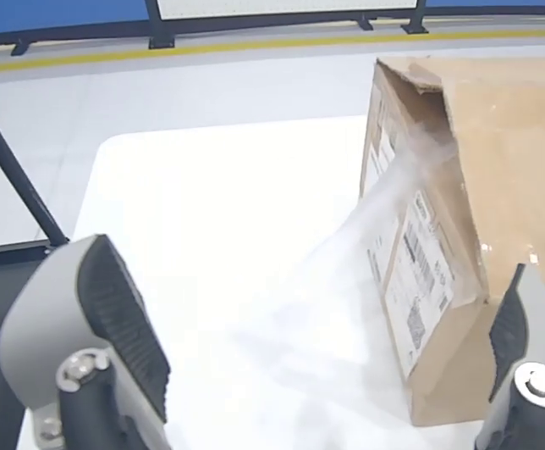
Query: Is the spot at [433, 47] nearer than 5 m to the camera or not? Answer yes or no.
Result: Yes
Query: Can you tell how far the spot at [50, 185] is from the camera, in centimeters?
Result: 152.2 cm
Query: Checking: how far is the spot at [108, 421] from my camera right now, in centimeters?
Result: 7.1 cm
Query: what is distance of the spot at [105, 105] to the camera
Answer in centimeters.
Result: 192.2 cm
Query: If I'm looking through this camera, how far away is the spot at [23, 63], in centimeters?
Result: 225.3 cm
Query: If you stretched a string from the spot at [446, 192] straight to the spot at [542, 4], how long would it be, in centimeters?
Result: 299.0 cm
